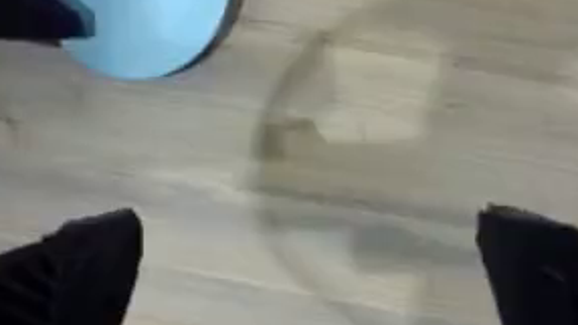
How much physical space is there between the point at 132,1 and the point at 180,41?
0.034 m

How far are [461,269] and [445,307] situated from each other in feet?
0.082

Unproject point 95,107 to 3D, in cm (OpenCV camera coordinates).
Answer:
(-10.9, -3.1, 42.3)

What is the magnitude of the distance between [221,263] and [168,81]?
0.109m

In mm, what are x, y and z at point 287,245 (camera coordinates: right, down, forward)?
(-1, 48, 428)

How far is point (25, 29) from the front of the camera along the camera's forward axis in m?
0.366

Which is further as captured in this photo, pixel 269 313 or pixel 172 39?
pixel 269 313

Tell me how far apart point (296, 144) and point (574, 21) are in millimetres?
165

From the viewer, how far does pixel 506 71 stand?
402 millimetres

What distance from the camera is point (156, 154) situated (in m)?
0.425

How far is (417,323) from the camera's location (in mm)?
430

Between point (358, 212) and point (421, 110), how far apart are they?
6.8 cm

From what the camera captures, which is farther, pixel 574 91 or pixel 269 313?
pixel 269 313

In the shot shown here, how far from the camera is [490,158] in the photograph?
0.411 metres

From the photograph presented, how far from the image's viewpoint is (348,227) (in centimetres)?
42.3

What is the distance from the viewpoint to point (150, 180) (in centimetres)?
42.7

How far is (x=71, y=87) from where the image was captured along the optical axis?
0.422 meters

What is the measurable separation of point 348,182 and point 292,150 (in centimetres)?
3.7

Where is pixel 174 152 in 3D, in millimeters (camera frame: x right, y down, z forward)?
(-65, -6, 424)

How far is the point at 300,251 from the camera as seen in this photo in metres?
0.428

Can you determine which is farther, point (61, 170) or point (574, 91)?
point (61, 170)
